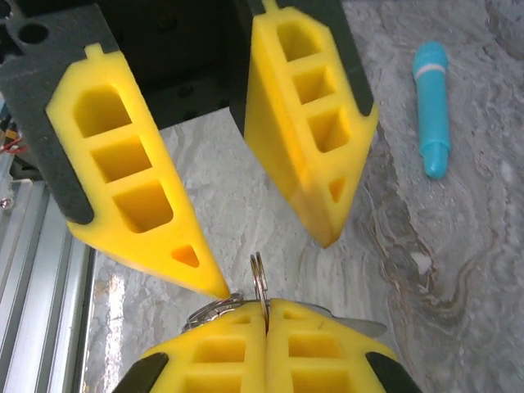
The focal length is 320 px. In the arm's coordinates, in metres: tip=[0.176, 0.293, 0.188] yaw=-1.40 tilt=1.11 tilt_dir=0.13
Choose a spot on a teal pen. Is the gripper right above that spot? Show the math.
Teal pen: pixel (431, 106)
Where the gripper would land: below the image
Error right in the image ~ 0.214 m
Error up in the image ~ 0.294 m
Image right, in the arm's axes = (cos(yaw), sin(yaw)) = (cos(-1.40), sin(-1.40)) = (0.170, -0.985)
Image up, in the arm's axes = (-sin(yaw), cos(yaw)) = (0.985, 0.170)
Move = error right * image right + error up * image up = 0.214 * (0.170, -0.985) + 0.294 * (0.985, 0.170) = (0.326, -0.161) m
Goal = tip + move = (0.176, 0.293) + (0.326, -0.161) = (0.502, 0.132) m
Length of the move = sqrt(0.326**2 + (-0.161)**2) = 0.364 m
Lined up (within 0.02 m)? 0.364 >= 0.02, so no
